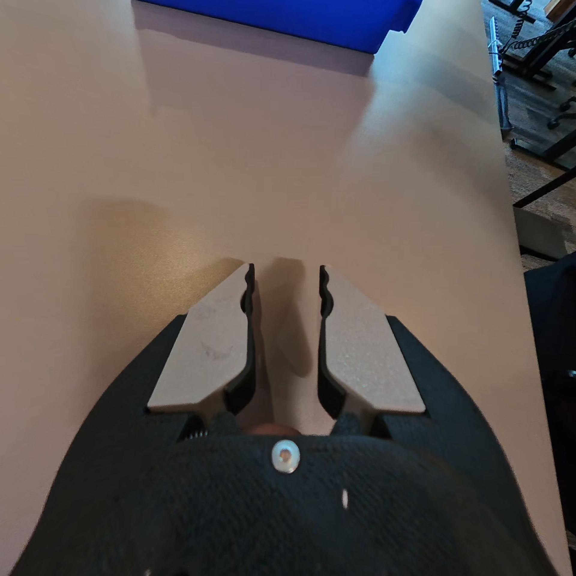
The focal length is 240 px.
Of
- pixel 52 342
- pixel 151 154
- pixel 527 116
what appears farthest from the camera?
pixel 527 116

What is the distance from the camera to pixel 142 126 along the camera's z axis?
0.611ft

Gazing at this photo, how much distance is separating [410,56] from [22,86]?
1.310 ft

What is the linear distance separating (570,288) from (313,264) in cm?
32.6

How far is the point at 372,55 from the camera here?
289 mm

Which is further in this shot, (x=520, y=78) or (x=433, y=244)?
(x=520, y=78)

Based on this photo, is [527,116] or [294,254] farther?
[527,116]

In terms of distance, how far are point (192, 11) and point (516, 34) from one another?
3.233 m

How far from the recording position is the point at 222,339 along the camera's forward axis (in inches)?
3.25

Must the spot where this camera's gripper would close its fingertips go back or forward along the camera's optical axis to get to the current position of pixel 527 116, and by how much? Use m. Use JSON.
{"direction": "forward", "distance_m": 1.748}

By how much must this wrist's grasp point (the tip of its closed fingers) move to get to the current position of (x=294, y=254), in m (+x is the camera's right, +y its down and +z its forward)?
(0.005, -0.010, 0.025)

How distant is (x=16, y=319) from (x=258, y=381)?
133 millimetres

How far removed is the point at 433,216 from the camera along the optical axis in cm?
22.1

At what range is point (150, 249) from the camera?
0.156 meters

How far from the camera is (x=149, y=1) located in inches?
9.13

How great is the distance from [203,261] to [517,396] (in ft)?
0.801

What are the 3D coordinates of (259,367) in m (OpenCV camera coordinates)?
(-0.018, 0.048, 0.146)

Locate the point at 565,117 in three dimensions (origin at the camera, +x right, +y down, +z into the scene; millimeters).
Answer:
(2152, -1318, 1871)

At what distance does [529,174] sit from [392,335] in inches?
93.76

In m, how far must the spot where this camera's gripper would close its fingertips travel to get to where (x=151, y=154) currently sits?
0.135

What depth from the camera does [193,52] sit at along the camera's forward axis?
226mm

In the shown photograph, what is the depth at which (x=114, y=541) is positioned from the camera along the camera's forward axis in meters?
0.039

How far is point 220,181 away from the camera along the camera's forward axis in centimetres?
18.4

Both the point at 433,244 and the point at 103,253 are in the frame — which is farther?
the point at 433,244

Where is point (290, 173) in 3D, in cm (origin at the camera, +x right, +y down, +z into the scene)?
(0.2, -9.6, 20.2)

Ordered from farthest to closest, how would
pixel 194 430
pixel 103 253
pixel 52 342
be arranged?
pixel 103 253, pixel 52 342, pixel 194 430

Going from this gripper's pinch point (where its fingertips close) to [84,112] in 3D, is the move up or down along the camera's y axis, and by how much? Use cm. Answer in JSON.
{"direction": "up", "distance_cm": 11.5}
